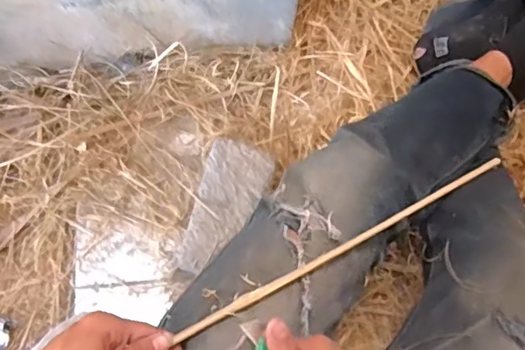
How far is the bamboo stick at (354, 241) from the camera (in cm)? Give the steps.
Edge pixels: (169, 342), (498, 163)
True size ~ 35.0 cm
Apparent size = sqrt((498 - 169)**2 + (342 - 163)**2) = 375 px
Focal length ~ 550 px
Distance from the camera = focal length * true size / apparent size = 550 * 35.0 / 375 = 51.3 cm
